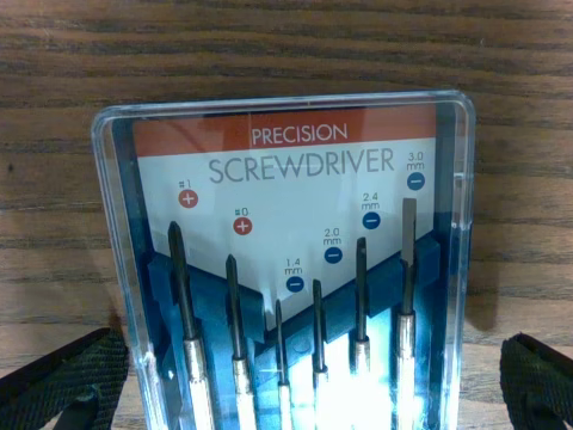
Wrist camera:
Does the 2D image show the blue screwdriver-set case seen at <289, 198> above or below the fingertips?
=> Above
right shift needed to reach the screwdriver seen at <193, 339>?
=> No
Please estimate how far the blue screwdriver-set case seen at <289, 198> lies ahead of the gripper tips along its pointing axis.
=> 8 mm
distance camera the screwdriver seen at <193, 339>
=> 87 mm
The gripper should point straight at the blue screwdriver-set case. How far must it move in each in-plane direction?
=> 5 mm left and 38 mm up
